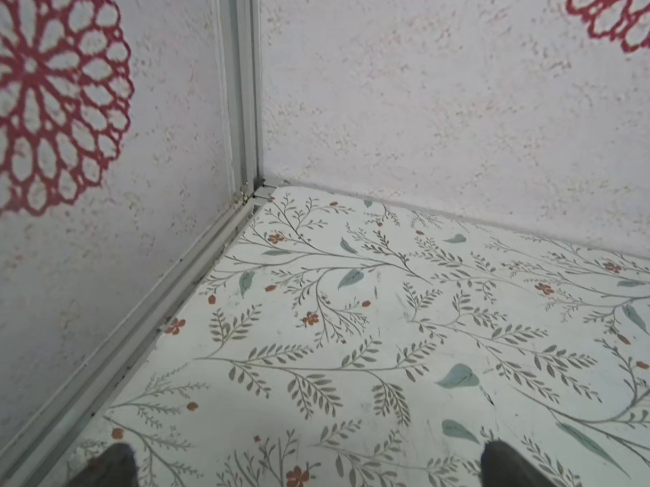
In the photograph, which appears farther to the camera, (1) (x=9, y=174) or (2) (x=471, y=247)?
(2) (x=471, y=247)

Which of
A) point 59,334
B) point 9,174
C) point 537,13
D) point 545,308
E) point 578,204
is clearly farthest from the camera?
point 578,204

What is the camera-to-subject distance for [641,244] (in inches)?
16.55

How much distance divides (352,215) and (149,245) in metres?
0.216

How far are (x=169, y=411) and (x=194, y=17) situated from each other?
335 mm

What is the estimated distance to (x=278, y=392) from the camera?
23.9 centimetres

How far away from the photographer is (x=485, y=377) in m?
0.261

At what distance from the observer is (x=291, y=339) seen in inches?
10.80

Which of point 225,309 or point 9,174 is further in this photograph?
point 225,309

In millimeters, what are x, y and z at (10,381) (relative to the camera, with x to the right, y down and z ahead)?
(-217, 90, 238)

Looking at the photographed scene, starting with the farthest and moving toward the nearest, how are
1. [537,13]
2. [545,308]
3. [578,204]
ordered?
[578,204]
[537,13]
[545,308]

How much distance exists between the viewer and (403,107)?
41.6 centimetres

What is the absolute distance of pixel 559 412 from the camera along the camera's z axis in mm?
244

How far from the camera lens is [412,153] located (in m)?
0.441

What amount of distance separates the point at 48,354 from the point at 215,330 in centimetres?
12.5

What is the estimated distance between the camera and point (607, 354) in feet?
0.936

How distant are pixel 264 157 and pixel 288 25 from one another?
0.155 metres

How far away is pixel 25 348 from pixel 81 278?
0.059 metres

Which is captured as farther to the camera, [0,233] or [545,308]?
[545,308]

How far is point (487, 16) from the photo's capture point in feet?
1.161

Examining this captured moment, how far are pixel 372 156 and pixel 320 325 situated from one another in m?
0.244

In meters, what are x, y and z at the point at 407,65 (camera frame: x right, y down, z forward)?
(0.087, -0.178, 0.394)

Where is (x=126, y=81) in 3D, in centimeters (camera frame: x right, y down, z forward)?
(-16.0, -12.2, 28.8)
